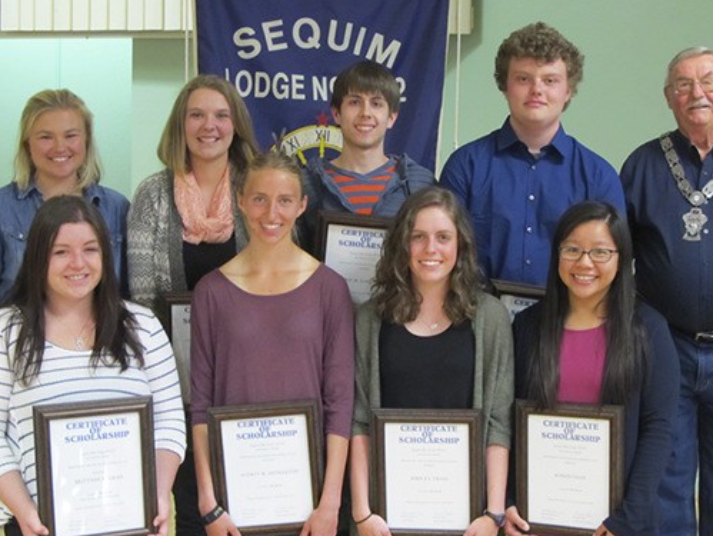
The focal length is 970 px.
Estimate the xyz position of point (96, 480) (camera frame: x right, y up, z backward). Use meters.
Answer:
(-0.58, -0.48, -2.15)

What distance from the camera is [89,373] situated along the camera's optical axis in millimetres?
2187

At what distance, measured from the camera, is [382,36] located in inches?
178

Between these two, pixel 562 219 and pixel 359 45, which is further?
pixel 359 45

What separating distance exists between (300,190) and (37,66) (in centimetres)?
560

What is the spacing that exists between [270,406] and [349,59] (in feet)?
8.48

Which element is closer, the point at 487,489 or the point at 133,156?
the point at 487,489

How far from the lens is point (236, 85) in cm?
444

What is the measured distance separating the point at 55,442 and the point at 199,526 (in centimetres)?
89

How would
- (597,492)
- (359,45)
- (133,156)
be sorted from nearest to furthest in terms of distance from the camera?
(597,492), (359,45), (133,156)

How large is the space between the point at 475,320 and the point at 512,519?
1.64 ft

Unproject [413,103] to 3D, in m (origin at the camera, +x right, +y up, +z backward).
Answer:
(0.27, 0.77, -4.53)

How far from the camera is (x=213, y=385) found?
7.91ft

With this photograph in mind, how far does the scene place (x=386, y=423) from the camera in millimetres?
2313

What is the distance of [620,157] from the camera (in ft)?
16.3

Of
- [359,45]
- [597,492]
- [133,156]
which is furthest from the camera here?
[133,156]

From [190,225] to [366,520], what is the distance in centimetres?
97

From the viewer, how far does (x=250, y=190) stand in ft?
8.12

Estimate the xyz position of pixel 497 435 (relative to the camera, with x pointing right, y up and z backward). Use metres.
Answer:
(0.35, -0.41, -2.38)

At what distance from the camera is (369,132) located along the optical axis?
278 cm

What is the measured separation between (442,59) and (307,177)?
1883 millimetres

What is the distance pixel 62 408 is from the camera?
210cm

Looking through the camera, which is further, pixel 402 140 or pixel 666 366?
pixel 402 140
